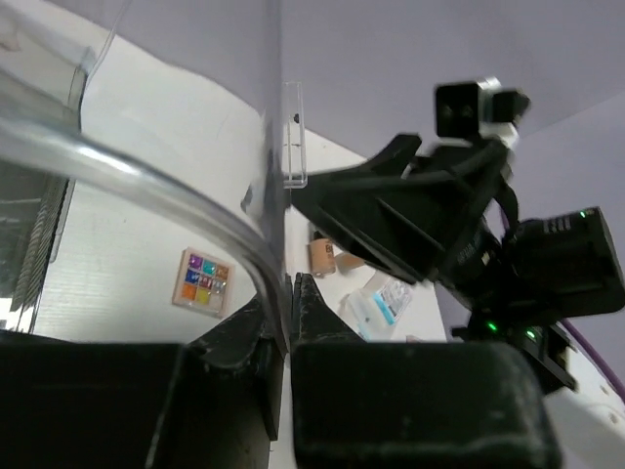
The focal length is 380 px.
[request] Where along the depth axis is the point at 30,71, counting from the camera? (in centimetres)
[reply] 40.7
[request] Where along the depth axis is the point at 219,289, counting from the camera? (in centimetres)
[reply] 48.6
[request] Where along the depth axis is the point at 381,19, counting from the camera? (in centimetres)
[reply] 53.5
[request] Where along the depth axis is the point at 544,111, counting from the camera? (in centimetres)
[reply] 78.4
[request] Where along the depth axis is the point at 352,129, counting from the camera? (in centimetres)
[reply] 76.6
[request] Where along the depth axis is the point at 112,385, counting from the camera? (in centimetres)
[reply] 3.2
